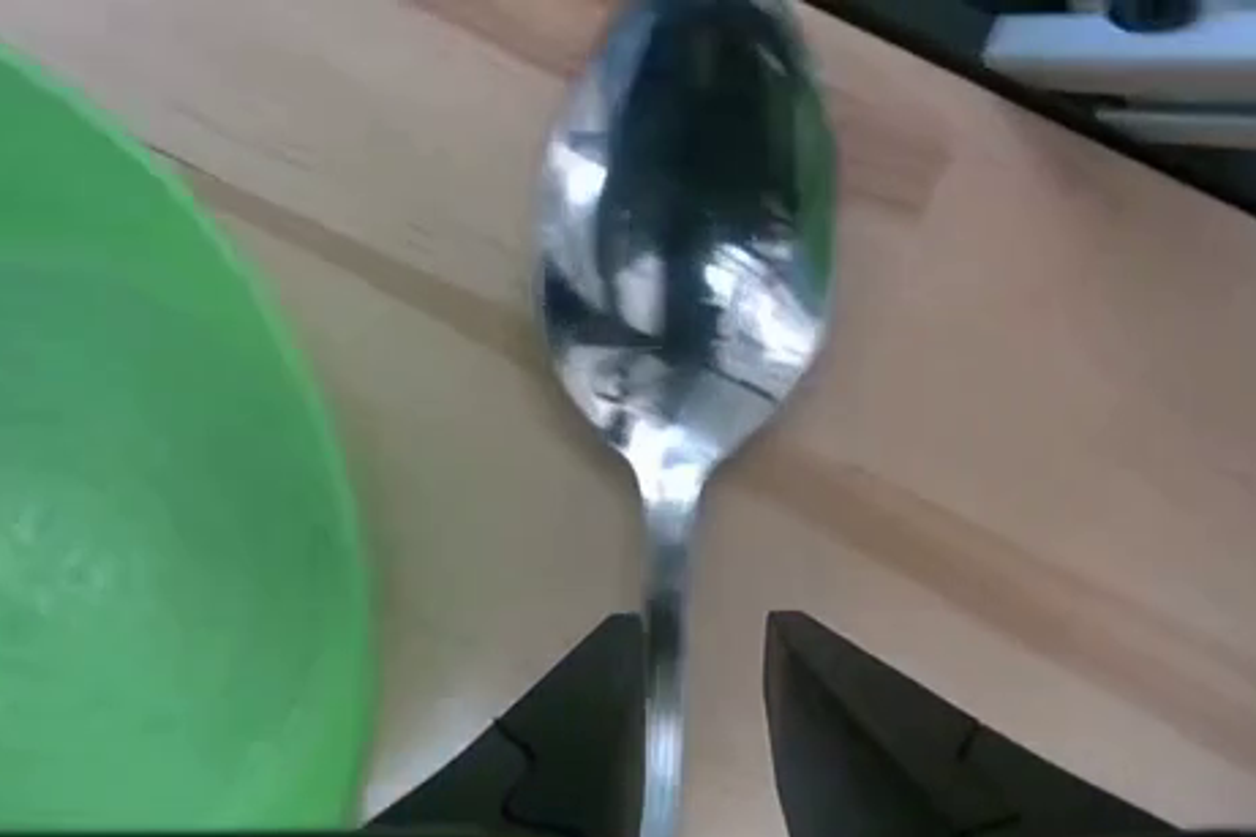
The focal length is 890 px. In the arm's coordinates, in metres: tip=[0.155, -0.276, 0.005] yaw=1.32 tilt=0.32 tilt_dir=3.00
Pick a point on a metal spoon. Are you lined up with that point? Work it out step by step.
Metal spoon: pixel (679, 233)
Going straight down, the gripper lands at: (710, 628)
Gap right in the image: about -0.005 m
Gap up in the image: about 0.053 m
Image right, in the arm's axes = (cos(yaw), sin(yaw)) = (cos(1.32), sin(1.32)) = (0.248, 0.969)
Image up, in the arm's axes = (-sin(yaw), cos(yaw)) = (-0.969, 0.248)
Move = gap right * image right + gap up * image up = -0.005 * (0.248, 0.969) + 0.053 * (-0.969, 0.248) = (-0.053, 0.008) m
Goal = tip + move = (0.155, -0.276) + (-0.053, 0.008) = (0.102, -0.268) m
Length of the move = sqrt((-0.053)^2 + 0.008^2) = 0.054 m
Lined up (within 0.02 m)? 0.054 >= 0.02, so no
